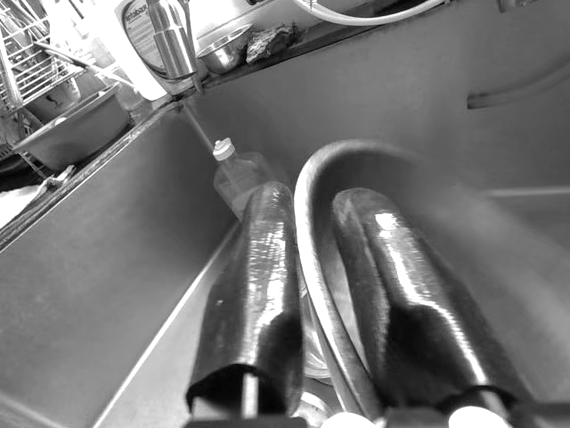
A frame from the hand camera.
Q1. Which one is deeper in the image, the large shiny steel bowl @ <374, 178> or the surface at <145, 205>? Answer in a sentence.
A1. I'd go with the surface at <145, 205>.

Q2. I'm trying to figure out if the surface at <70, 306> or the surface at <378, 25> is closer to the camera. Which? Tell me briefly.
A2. Going with the surface at <378, 25>.

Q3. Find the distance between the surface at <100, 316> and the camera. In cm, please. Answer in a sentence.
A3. I'd say 42.6 centimetres.

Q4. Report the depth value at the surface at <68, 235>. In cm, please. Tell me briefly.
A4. About 40.5 centimetres.

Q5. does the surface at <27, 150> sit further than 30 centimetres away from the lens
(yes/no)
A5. Yes

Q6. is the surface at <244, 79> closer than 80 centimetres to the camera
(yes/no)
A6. Yes

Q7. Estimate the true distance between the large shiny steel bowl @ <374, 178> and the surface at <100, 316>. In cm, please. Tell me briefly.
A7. Roughly 39.5 centimetres.

